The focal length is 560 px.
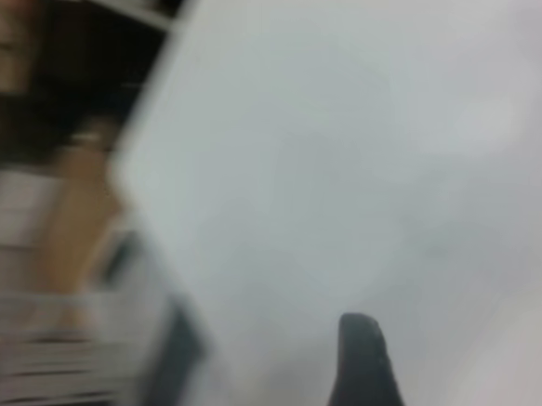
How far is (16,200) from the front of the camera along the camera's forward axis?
6.827ft

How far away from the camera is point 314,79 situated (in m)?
0.43

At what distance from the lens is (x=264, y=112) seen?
465 mm

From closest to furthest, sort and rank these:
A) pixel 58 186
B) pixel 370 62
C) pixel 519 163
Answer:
pixel 519 163
pixel 370 62
pixel 58 186

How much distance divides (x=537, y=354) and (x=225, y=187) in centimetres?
28.1

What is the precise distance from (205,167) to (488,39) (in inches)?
10.57

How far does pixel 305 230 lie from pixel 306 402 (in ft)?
0.38

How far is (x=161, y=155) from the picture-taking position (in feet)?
1.89

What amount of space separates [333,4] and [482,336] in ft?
0.86

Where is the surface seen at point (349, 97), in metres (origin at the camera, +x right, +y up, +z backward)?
(0.055, 0.074, -0.397)

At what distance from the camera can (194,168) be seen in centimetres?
52.6

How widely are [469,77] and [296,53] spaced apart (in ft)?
0.53

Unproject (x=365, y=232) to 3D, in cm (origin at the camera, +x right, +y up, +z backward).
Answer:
(6.1, -1.9, -36.4)

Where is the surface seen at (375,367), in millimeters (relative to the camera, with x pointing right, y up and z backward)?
(18, -29, -100)

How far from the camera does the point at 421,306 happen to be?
0.33 meters

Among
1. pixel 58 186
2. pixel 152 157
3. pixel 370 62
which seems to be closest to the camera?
pixel 370 62

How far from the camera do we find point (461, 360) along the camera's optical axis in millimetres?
304

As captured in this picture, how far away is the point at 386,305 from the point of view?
0.34 meters

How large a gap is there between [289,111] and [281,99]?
0.053 feet

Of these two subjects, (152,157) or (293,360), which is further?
(152,157)

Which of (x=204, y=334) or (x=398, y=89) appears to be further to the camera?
(x=204, y=334)

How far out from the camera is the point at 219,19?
54.3 centimetres

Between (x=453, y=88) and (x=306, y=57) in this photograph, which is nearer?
(x=453, y=88)
